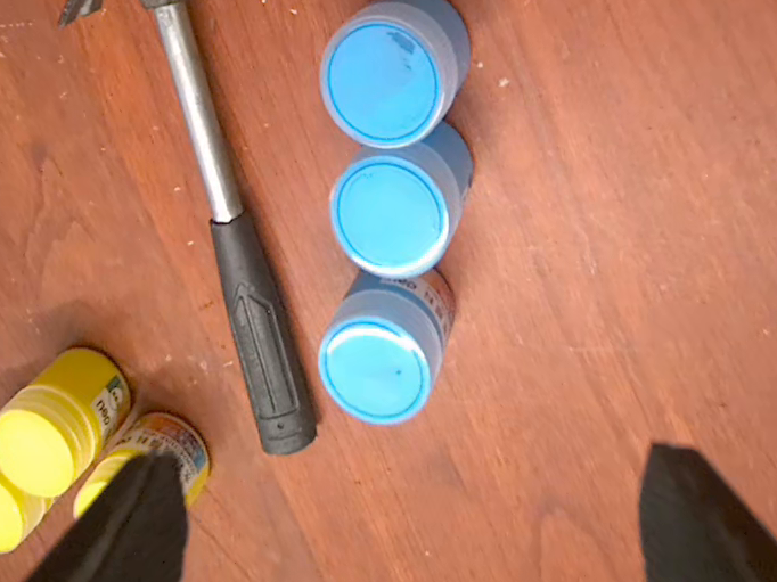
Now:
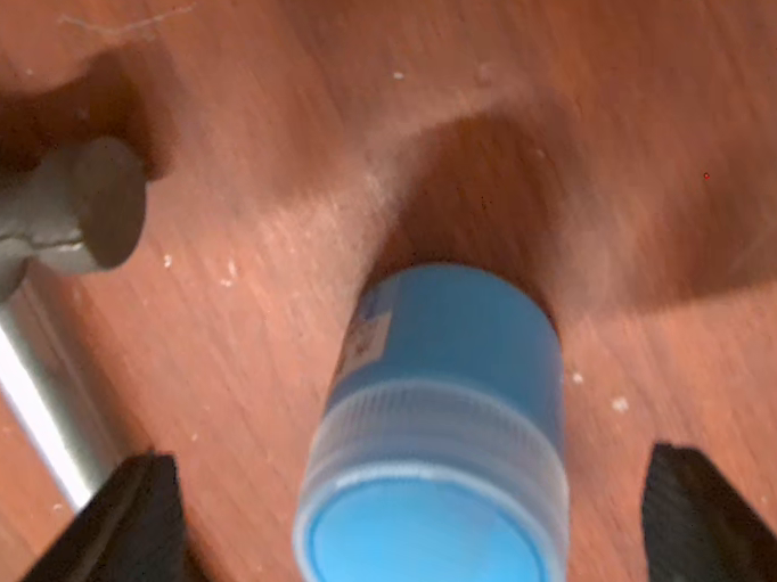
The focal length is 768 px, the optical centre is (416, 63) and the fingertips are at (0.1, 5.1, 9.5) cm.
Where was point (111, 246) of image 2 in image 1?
out of view
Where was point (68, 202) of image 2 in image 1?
out of view
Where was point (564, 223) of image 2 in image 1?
out of view
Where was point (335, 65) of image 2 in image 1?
out of view
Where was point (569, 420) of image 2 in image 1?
[475, 94]
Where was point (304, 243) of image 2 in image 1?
out of view
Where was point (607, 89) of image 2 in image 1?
out of view
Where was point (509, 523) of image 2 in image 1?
[424, 53]
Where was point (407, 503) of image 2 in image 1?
[375, 43]
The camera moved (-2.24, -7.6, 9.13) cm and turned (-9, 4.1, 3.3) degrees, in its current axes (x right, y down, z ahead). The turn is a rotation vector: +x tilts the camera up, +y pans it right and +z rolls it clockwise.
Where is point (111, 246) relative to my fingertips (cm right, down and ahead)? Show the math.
In image 1: out of view, so can't triangulate
Estimated depth: about 10.2 cm
Right of the camera = (x - centre x) * depth / focal length = (111 - 416) * 10.2 / 768 = -4.1 cm
Down from the camera = (y - centre y) * depth / focal length = (246 - 63) * 10.2 / 768 = 2.4 cm
From the fingertips = (right, down, depth) - fingertips = (-4.1, 2.4, 10.2) - (0.1, 5.1, 9.5) = (-4.2, -2.7, 0.7) cm
Between the fingers? no
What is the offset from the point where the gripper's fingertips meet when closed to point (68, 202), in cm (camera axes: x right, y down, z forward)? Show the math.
In image 1: out of view, so can't triangulate
Estimated depth: about 9.9 cm
Right of the camera = (x - centre x) * depth / focal length = (68 - 416) * 9.9 / 768 = -4.5 cm
Down from the camera = (y - centre y) * depth / focal length = (202 - 63) * 9.9 / 768 = 1.8 cm
From the fingertips = (right, down, depth) - fingertips = (-4.5, 1.8, 9.9) - (0.1, 5.1, 9.5) = (-4.6, -3.3, 0.4) cm
Between the fingers? no
